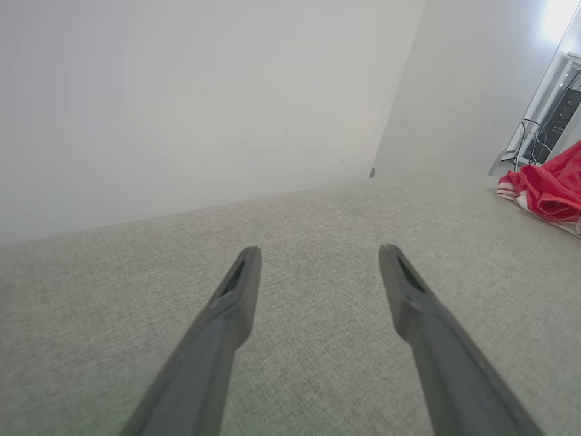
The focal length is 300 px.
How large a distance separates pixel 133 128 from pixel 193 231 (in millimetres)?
197

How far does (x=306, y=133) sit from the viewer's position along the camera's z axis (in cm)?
51.5

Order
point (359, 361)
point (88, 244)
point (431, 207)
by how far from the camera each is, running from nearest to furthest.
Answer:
point (359, 361)
point (88, 244)
point (431, 207)

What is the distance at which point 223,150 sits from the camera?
1.474 ft

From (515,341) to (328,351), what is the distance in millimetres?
123

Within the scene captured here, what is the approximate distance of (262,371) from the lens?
0.15m

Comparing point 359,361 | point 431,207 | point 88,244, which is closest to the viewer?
point 359,361

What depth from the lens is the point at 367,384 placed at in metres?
0.15

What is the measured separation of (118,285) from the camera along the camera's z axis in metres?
0.19

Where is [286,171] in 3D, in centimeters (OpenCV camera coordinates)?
(-0.7, -8.6, 54.0)

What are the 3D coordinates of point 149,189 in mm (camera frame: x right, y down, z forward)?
(-187, -38, 415)

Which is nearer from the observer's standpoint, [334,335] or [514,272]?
[334,335]

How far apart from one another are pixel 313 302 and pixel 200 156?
1.038ft

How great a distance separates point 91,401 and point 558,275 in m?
0.34

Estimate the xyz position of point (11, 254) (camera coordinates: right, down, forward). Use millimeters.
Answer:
(-183, 24, 207)

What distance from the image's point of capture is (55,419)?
128mm

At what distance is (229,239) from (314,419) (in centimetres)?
14.1

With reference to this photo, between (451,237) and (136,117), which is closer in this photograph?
(451,237)

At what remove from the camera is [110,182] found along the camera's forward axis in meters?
0.38

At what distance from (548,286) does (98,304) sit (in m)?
0.33

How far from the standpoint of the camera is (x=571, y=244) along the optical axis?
29.4 cm

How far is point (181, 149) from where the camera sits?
0.41 m

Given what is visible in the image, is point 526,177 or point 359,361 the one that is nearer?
point 359,361
